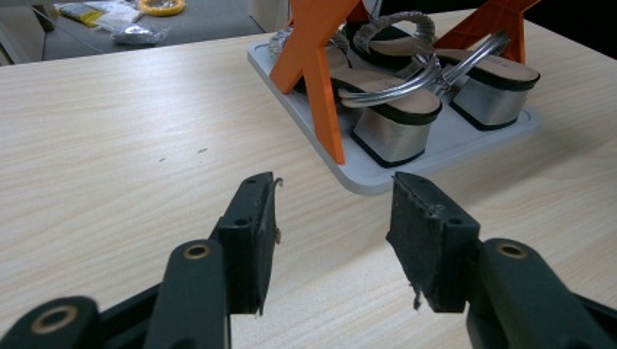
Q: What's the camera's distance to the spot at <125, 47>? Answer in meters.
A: Approximately 1.721 m.
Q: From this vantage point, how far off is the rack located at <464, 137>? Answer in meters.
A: Approximately 0.296 m.
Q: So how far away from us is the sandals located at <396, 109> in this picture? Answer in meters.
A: The sandals located at <396, 109> sits about 0.230 m away.
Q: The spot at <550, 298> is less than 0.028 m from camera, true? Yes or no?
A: no
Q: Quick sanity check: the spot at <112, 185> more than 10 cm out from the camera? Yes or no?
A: yes
